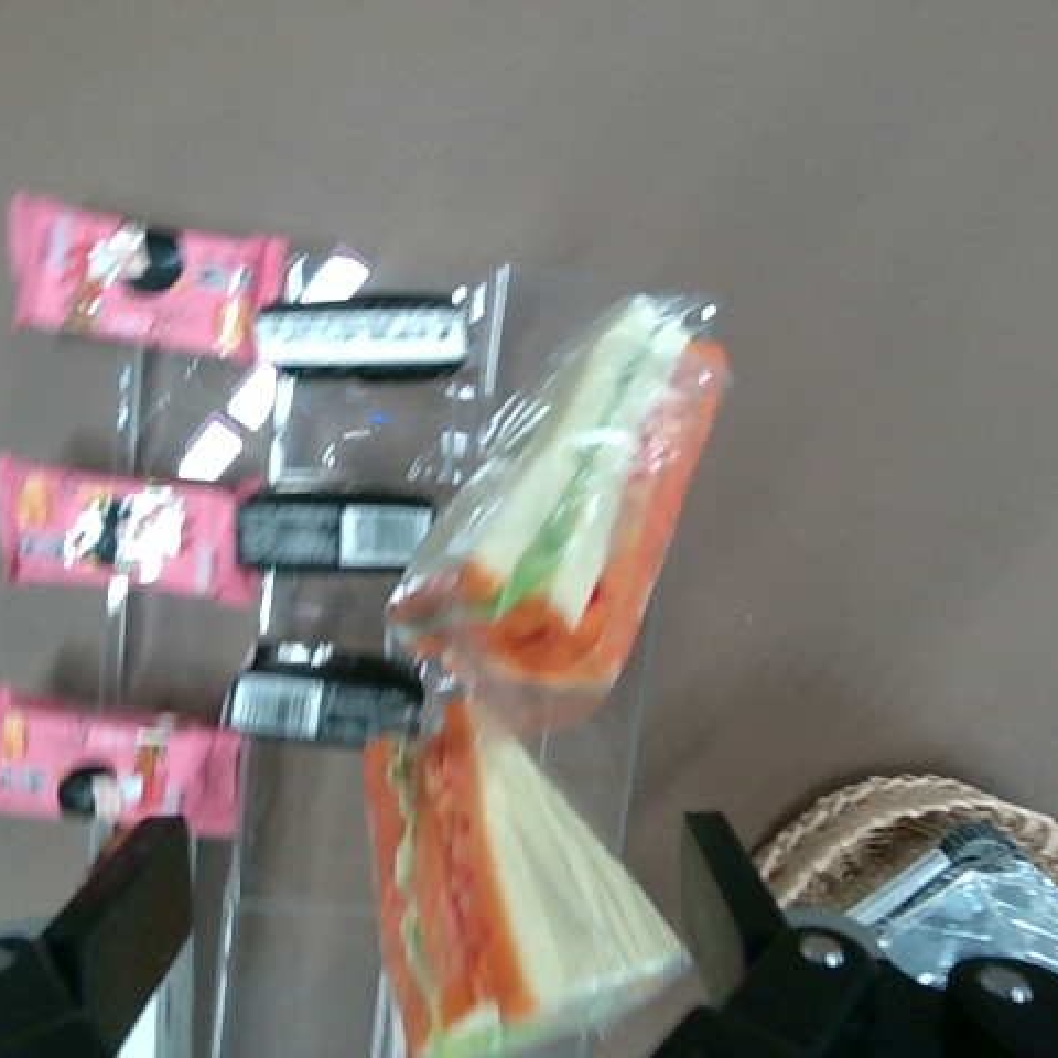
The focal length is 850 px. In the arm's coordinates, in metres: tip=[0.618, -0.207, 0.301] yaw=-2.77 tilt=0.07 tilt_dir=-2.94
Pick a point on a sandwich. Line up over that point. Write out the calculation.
Sandwich: at (499, 913)
Going straight down, the gripper lands at: (441, 656)
Gap right in the picture ~ 0.014 m
Gap up in the picture ~ -0.063 m
Picture right, in the arm's axes = (cos(yaw), sin(yaw)) = (cos(-2.77), sin(-2.77)) = (-0.932, -0.363)
Picture up, in the arm's axes = (-sin(yaw), cos(yaw)) = (0.363, -0.932)
Move = gap right * picture right + gap up * picture up = 0.014 * (-0.932, -0.363) + (-0.063) * (0.363, -0.932) = (-0.036, 0.054) m
New position = tip + move = (0.618, -0.207) + (-0.036, 0.054) = (0.582, -0.153) m
Distance to move = sqrt((-0.036)**2 + 0.054**2) = 0.065 m
Lined up before the move (within 0.02 m)? 0.065 >= 0.02, so no
